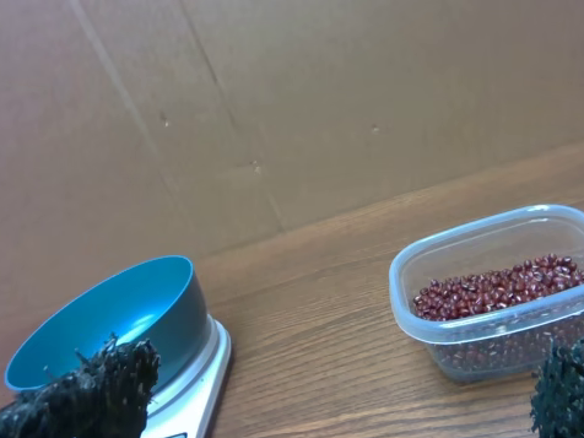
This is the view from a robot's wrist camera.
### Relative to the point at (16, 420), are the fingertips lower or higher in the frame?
higher

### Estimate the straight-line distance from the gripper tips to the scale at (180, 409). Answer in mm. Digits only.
311

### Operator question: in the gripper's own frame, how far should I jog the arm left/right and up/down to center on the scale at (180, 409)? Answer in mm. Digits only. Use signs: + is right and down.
[-147, 217]

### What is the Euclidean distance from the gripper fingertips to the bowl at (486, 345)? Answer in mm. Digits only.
194

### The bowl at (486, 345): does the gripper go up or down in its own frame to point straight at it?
down

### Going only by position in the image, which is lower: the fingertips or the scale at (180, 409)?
the scale at (180, 409)

